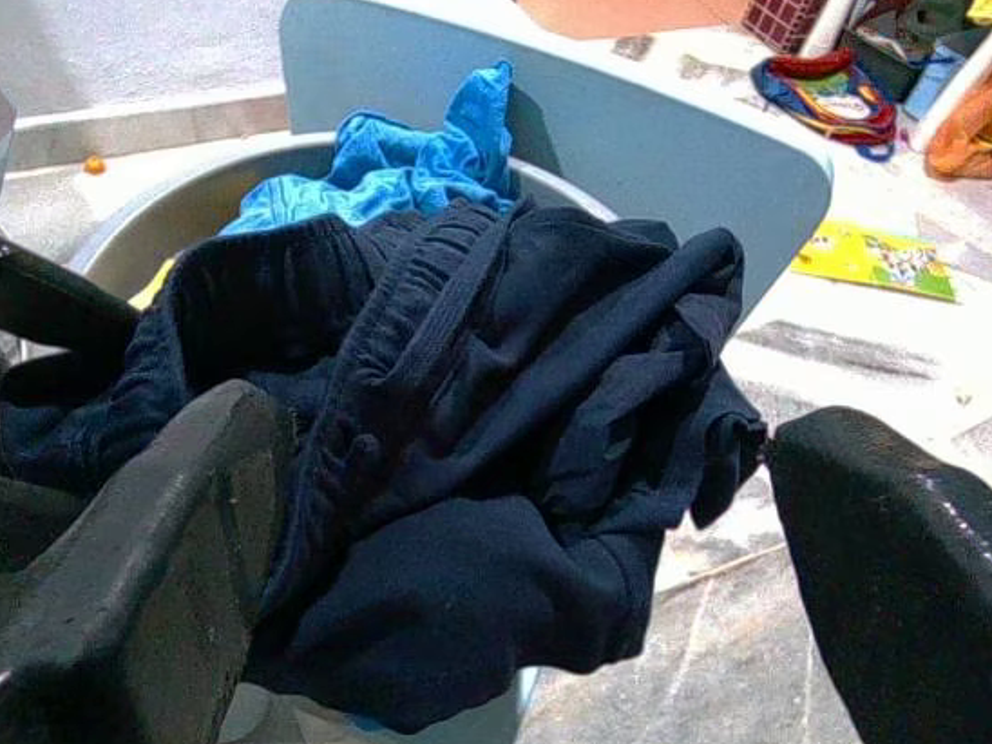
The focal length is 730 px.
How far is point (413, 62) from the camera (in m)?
0.456
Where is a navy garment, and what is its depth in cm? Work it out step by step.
Location: (515, 400)
Endpoints: (355, 229), (418, 728)
Span in the image = sqrt((418 - 355)**2 + (728 - 229)**2) = 503 px
Actual span ~ 18.6 cm
Distance = focal length * actual span / span in the image = 730 * 18.6 / 503 = 27.0 cm
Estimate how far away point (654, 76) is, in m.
0.418
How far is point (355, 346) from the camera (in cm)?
25.0
